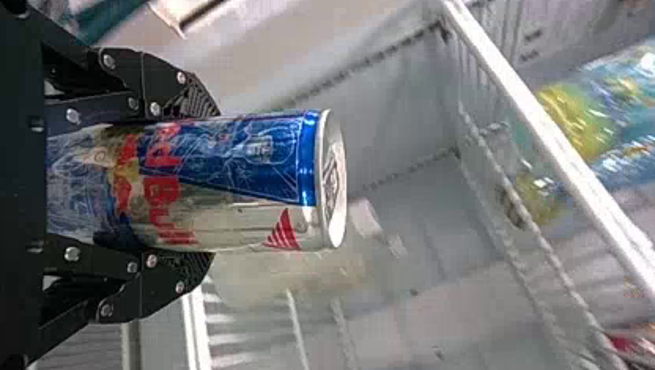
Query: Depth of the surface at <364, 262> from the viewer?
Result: 0.420m.
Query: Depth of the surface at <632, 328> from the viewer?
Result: 0.302m.
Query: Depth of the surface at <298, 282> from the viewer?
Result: 0.297m.
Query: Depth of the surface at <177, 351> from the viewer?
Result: 0.679m.
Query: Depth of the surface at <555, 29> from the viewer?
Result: 0.372m.
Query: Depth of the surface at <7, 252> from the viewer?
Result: 0.071m.
